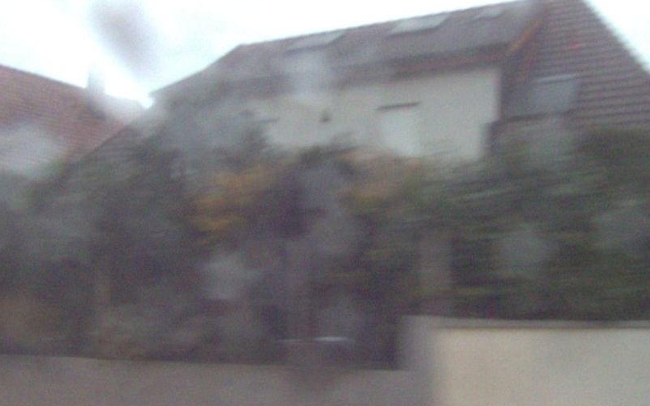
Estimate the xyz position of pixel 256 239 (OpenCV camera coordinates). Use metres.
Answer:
(-0.60, 0.31, 7.06)

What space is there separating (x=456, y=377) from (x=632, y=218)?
2541 mm

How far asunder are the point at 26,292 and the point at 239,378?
3343 millimetres

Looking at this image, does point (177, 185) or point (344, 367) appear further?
point (177, 185)

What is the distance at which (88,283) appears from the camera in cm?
812

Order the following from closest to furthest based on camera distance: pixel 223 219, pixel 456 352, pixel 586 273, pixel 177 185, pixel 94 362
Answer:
pixel 456 352 → pixel 586 273 → pixel 223 219 → pixel 94 362 → pixel 177 185

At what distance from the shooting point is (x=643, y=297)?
6.99 m

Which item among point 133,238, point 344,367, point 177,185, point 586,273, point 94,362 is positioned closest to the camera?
point 344,367

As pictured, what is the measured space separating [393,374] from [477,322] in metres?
0.68

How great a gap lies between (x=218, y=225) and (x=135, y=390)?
176 cm

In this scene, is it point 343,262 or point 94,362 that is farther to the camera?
point 94,362

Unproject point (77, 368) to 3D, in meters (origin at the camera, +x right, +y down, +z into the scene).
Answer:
(-2.50, 1.62, 7.90)

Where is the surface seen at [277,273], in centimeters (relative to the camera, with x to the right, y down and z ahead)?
(-44, 64, 740)

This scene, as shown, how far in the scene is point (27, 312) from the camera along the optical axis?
338 inches

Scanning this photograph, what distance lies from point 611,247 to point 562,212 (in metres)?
0.78

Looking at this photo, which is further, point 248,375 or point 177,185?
point 177,185

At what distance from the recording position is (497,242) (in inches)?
234

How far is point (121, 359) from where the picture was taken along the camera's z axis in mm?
7609

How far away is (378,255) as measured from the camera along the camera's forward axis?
231 inches

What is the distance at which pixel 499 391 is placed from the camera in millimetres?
5651

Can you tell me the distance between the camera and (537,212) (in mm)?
6181

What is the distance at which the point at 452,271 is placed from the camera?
5643mm

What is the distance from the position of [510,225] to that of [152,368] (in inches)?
136
